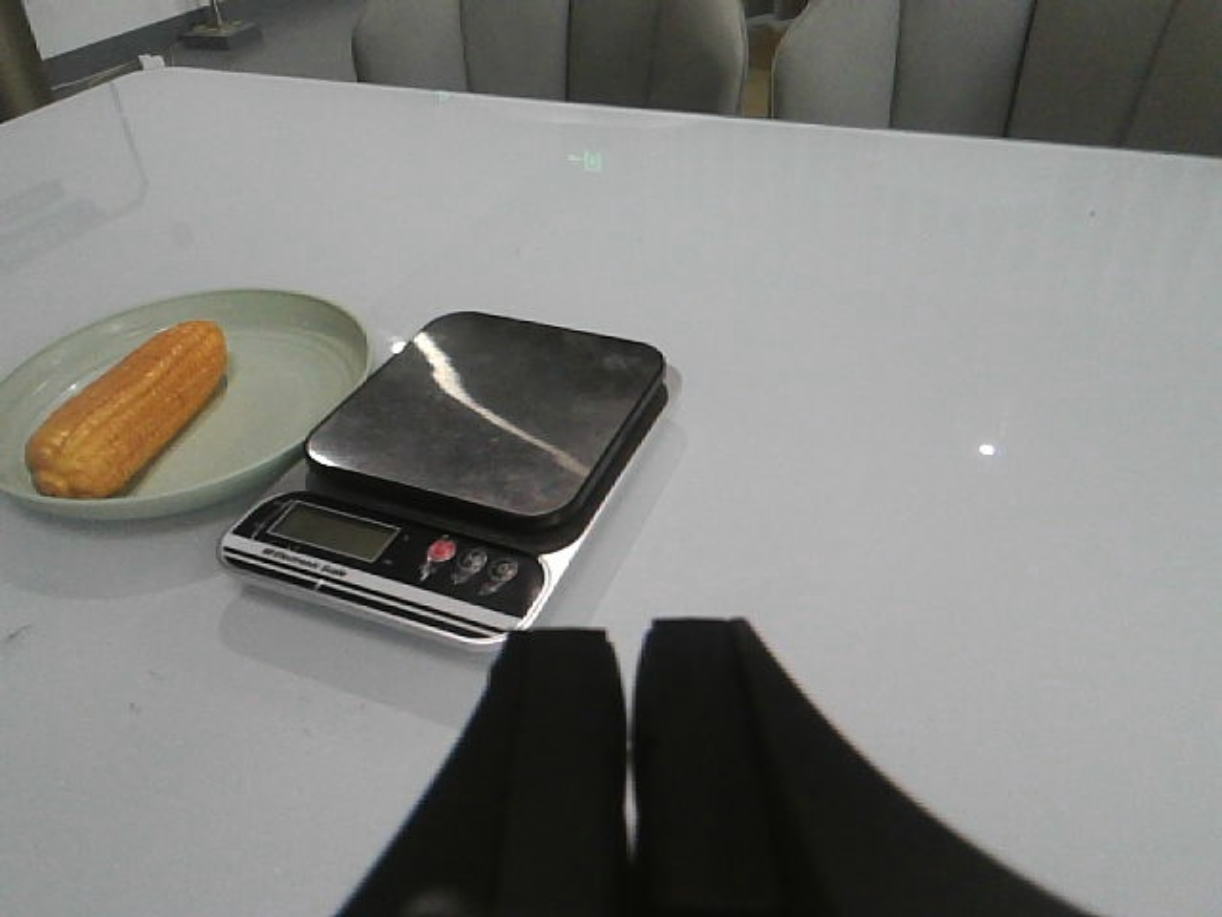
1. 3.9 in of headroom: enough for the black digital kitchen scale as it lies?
Yes.
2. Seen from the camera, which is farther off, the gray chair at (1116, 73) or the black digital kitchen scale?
The gray chair.
